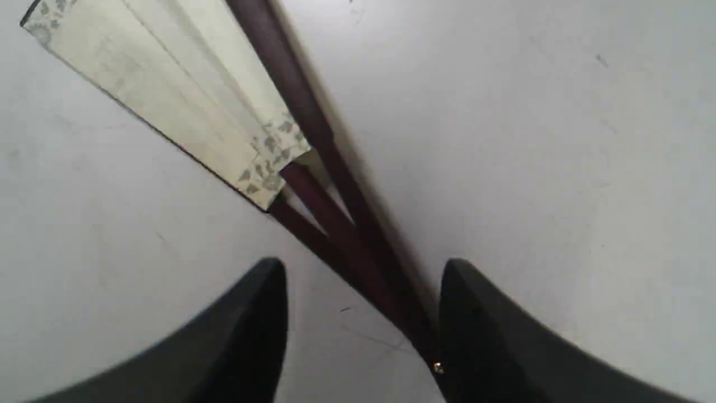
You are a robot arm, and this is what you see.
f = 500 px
- How far the fingers are from the maroon ribs seen at 335,234?
A: 5 inches
B: 1 inch
C: 2 inches
- A
